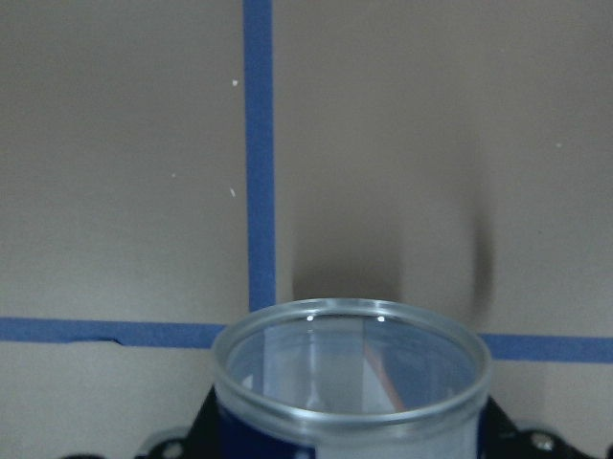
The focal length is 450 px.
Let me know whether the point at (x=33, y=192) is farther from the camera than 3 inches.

Yes.

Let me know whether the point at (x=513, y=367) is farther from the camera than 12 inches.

No.

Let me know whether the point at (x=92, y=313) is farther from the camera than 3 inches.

Yes.

